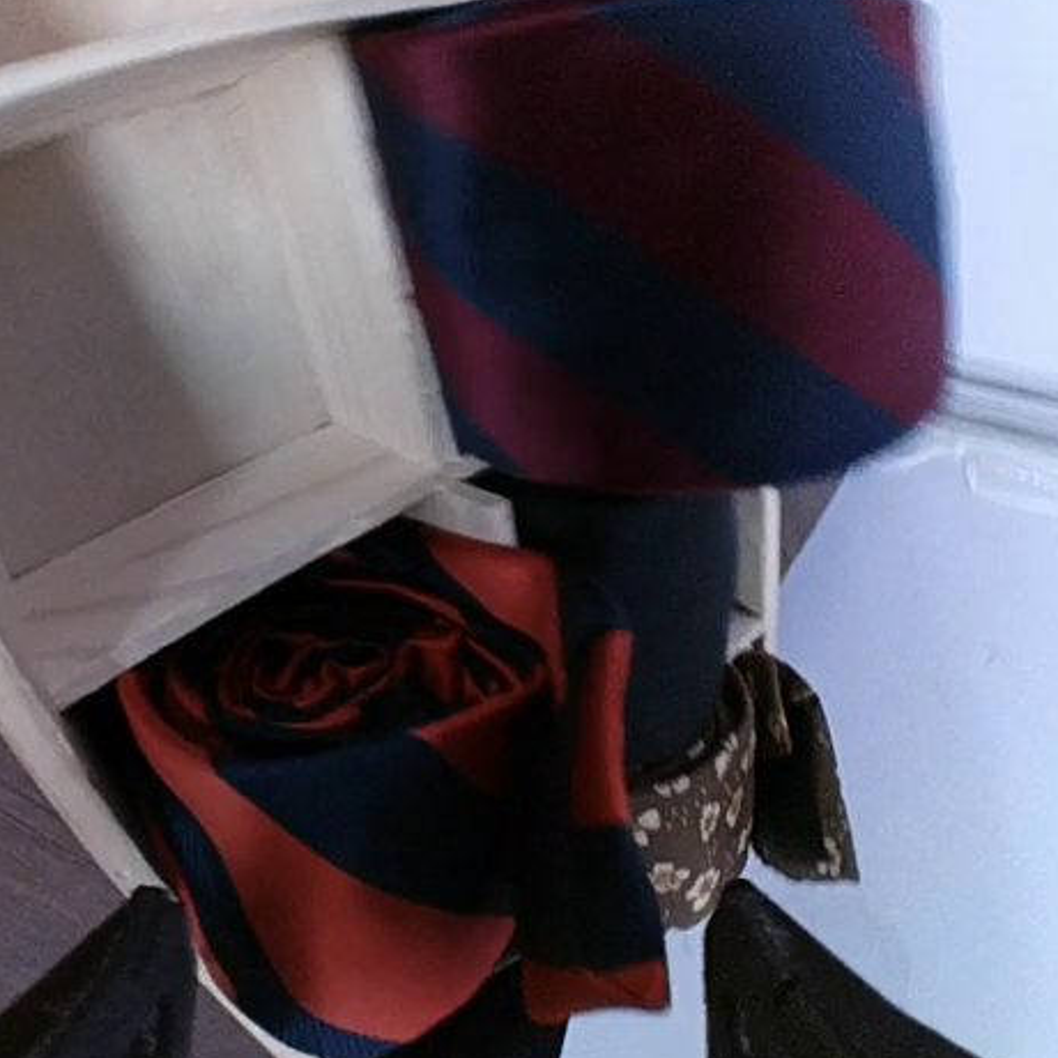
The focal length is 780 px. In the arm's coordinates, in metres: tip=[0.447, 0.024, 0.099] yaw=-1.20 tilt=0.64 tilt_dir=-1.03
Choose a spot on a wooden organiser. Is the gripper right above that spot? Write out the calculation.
Wooden organiser: at (65, 208)
Where the gripper would land: (413, 902)
Offset right in the image ≈ -0.017 m
Offset up in the image ≈ 0.096 m
Image right, in the arm's axes = (cos(yaw), sin(yaw)) = (cos(-1.20), sin(-1.20)) = (0.362, -0.932)
Image up, in the arm's axes = (-sin(yaw), cos(yaw)) = (0.932, 0.362)
Move = offset right × image right + offset up × image up = -0.017 × (0.362, -0.932) + 0.096 × (0.932, 0.362) = (0.083, 0.051) m
Goal = tip + move = (0.447, 0.024) + (0.083, 0.051) = (0.530, 0.075) m
Distance to move = √(0.083² + 0.051²) = 0.097 m
Lined up (within 0.02 m)? 0.097 ≥ 0.02, so no
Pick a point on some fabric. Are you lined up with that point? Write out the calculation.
Fabric: at (663, 196)
Where the gripper would land: (413, 902)
Offset right in the image ≈ 0.033 m
Offset up in the image ≈ 0.089 m
Image right, in the arm's axes = (cos(yaw), sin(yaw)) = (cos(-1.20), sin(-1.20)) = (0.362, -0.932)
Image up, in the arm's axes = (-sin(yaw), cos(yaw)) = (0.932, 0.362)
Move = offset right × image right + offset up × image up = 0.033 × (0.362, -0.932) + 0.089 × (0.932, 0.362) = (0.095, 0.001) m
Goal = tip + move = (0.447, 0.024) + (0.095, 0.001) = (0.542, 0.025) m
Distance to move = √(0.095² + 0.001²) = 0.095 m
Lined up (within 0.02 m)? 0.095 ≥ 0.02, so no
